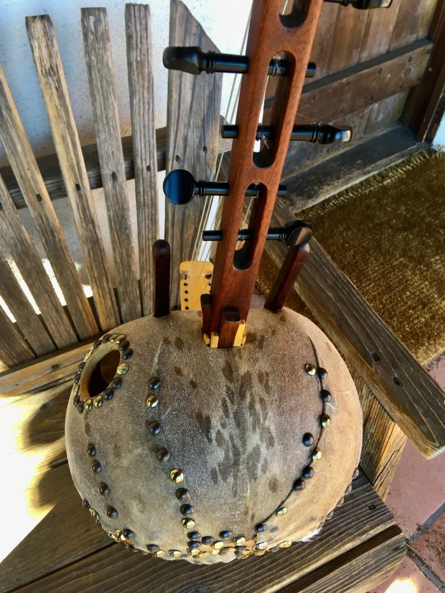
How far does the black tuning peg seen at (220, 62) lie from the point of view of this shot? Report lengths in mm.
Roughly 620 mm
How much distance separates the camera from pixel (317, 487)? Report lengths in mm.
Roughly 792 mm
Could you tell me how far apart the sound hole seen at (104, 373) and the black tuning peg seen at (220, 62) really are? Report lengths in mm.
Roughly 451 mm
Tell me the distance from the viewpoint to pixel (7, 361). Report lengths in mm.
Roughly 1145 mm
